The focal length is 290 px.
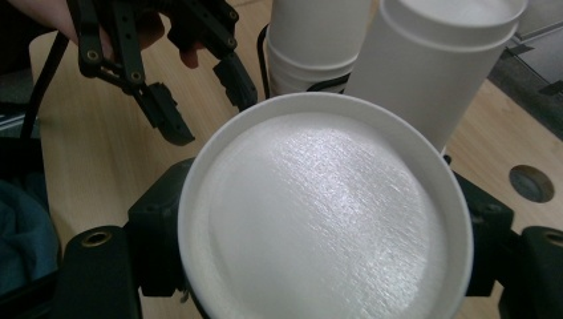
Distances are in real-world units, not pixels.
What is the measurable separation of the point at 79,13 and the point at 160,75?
0.860 ft

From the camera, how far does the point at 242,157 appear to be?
0.083 m

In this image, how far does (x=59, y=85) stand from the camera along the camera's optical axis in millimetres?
406

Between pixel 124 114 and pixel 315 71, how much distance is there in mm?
279

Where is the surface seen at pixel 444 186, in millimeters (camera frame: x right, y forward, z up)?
(44, 78, -7)

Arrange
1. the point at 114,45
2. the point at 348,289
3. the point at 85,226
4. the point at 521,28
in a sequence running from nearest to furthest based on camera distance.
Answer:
1. the point at 348,289
2. the point at 114,45
3. the point at 85,226
4. the point at 521,28

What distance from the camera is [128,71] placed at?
0.171 meters

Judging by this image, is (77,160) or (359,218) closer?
(359,218)

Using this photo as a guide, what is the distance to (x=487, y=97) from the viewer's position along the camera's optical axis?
40.5cm

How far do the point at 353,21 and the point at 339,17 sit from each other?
0.53 inches

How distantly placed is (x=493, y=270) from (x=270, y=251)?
58mm

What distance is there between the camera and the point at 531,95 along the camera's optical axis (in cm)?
129.9

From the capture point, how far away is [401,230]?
7.5 centimetres

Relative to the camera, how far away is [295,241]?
73 mm

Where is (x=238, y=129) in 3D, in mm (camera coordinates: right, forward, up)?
(-12, 85, 9)

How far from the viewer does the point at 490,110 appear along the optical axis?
0.393 m

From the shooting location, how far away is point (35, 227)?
29.9 centimetres

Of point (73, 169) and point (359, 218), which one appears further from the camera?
point (73, 169)

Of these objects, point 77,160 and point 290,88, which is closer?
point 290,88

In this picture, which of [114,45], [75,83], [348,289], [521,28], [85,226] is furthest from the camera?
[521,28]

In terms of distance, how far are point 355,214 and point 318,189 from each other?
12mm

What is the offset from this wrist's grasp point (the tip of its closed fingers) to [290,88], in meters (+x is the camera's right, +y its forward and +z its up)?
(0.000, 0.150, 0.073)

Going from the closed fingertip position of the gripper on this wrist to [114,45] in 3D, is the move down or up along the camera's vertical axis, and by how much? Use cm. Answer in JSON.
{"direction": "up", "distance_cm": 7.7}

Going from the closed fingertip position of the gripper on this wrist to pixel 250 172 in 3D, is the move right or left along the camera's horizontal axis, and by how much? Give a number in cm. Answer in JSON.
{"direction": "left", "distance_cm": 1.7}

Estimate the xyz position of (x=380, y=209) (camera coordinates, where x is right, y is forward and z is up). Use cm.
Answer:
(2.7, 7.7, -1.3)

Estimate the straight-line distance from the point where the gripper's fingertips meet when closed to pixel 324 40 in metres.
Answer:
0.146
